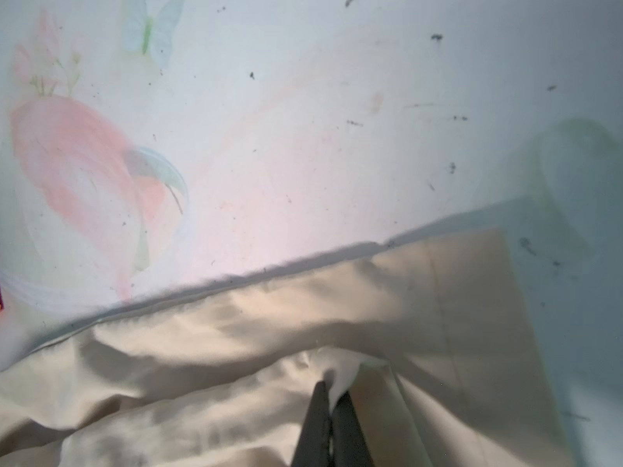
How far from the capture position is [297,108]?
10.8 cm

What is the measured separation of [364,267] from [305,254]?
0.085ft

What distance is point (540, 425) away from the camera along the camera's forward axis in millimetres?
81

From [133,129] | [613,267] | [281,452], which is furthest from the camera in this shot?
[133,129]

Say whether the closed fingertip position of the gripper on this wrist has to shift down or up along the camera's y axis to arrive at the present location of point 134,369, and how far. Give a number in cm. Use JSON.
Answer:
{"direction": "down", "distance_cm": 2.1}

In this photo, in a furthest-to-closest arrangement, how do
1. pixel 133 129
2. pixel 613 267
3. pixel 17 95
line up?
pixel 17 95 > pixel 133 129 > pixel 613 267

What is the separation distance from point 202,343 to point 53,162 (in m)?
0.161

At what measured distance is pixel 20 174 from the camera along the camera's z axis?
0.207m

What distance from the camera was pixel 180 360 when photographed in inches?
5.61

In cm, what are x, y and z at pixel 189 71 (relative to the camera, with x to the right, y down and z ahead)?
(-5.7, -7.2, 13.0)

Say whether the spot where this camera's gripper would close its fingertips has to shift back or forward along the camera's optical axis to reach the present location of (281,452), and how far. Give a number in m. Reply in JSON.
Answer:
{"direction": "forward", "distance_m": 0.021}

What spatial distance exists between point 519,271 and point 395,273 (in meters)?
0.039

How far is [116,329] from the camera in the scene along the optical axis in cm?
16.0

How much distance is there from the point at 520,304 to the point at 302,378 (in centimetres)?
8.5

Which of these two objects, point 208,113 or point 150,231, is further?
point 150,231

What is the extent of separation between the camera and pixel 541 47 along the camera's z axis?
74 mm

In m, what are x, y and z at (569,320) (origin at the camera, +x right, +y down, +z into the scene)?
(0.080, 0.025, 0.077)

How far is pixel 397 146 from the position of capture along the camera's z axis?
0.305 ft

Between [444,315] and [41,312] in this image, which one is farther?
[41,312]

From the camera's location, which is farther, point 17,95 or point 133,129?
point 17,95

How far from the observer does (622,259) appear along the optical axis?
0.231 feet

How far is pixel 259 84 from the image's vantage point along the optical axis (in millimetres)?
114

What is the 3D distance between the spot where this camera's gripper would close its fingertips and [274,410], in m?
0.035

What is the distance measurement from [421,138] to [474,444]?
102 mm

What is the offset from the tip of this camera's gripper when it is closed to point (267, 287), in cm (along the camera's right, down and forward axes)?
(-2.3, -3.0, 2.5)

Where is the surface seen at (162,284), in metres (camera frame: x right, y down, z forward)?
(-0.084, 0.027, 0.153)

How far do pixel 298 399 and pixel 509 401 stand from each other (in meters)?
0.078
